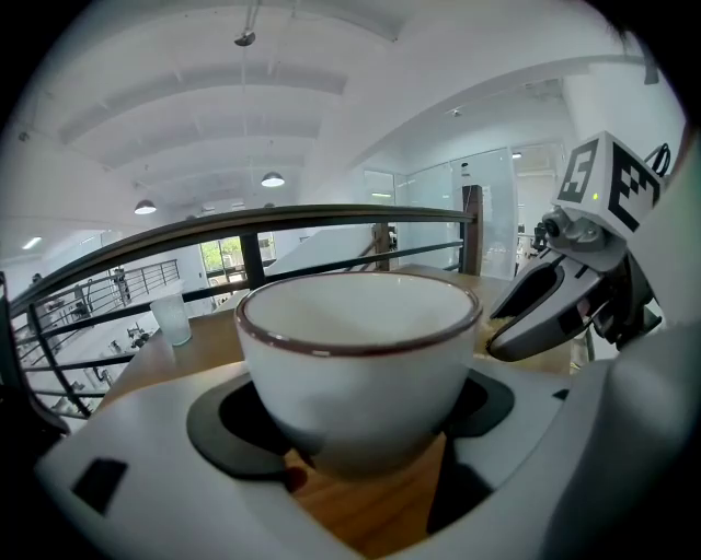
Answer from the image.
Question: How far would I have to move to get from the surface at (337, 209) to the surface at (474, 260) in a straight line?
Answer: about 140.9 centimetres

Question: Report the depth value at the surface at (437, 186).
Answer: about 320.6 centimetres

Question: Which is closer to the camera if you compare the surface at (445, 185) and the surface at (474, 260)?
Answer: the surface at (474, 260)

Question: The surface at (208, 338) vs the surface at (337, 209): is the first one farther from the camera? Write 1 for yes and 0 for no.
Answer: 0

Question: Along the viewing direction, how far away is the surface at (227, 335)?
Answer: about 29.2 centimetres

Question: Report the point-to-point distance between the surface at (403, 217) and the surface at (437, 186).
Answer: about 338.4 centimetres

Question: Estimate depth: the surface at (403, 217).
Answer: about 80.2 centimetres

Question: Kindly provide the distance between the surface at (227, 335) and the surface at (445, 185).
Answer: about 416.8 centimetres

